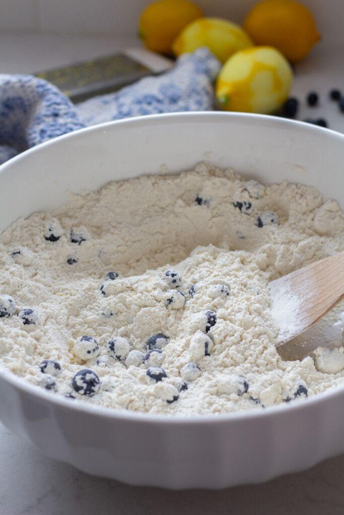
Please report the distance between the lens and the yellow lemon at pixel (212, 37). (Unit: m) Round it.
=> 0.77 m.
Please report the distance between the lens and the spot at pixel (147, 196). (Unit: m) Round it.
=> 0.60 m.
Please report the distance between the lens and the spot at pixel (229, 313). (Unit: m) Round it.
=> 0.53 m.
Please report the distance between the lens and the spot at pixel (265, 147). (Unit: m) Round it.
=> 0.59 m.
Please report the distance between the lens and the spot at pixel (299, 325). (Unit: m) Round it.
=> 0.52 m.
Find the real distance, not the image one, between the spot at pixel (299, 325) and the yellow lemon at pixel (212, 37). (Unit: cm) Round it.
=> 36 cm.
